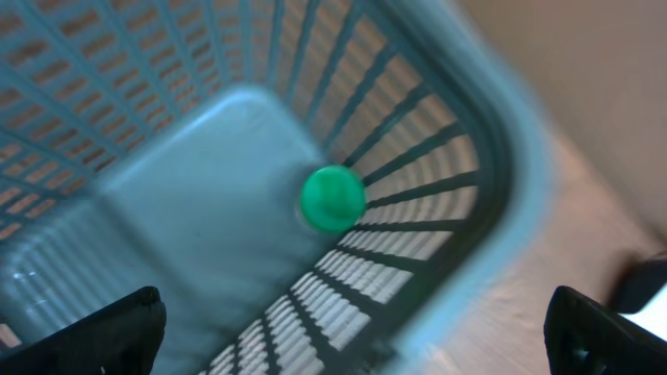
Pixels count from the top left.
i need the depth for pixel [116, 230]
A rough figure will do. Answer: 368 mm.
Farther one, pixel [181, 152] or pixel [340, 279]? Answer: Pixel [181, 152].
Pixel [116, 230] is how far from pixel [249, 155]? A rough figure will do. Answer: 167 mm.
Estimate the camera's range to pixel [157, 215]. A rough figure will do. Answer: 380 mm.
